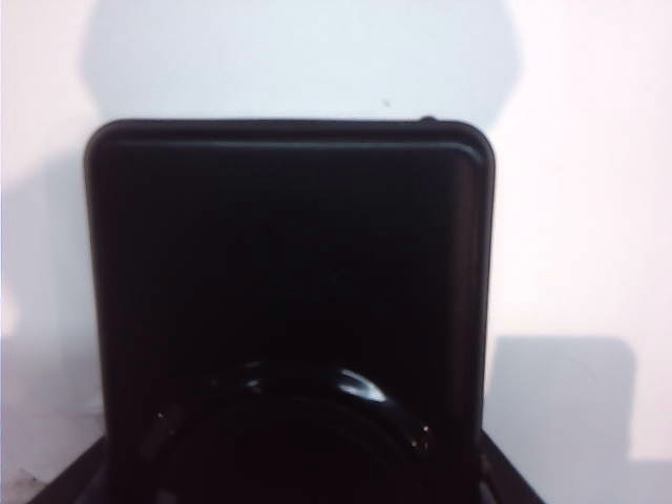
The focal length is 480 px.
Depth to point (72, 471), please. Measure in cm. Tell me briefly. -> The range from the camera to point (72, 471) is 8.1 cm.
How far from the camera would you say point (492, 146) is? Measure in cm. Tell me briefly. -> Seen from the camera, point (492, 146) lies at a depth of 8.6 cm.
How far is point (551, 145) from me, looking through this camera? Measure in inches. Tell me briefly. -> The z-distance from the camera to point (551, 145) is 3.6 in.
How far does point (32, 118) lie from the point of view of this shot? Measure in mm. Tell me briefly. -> The z-distance from the camera to point (32, 118) is 90 mm.
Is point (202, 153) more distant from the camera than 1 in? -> yes
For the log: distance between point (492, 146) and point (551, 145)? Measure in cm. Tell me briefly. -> A straight line from point (492, 146) to point (551, 145) would be 1.5 cm long.
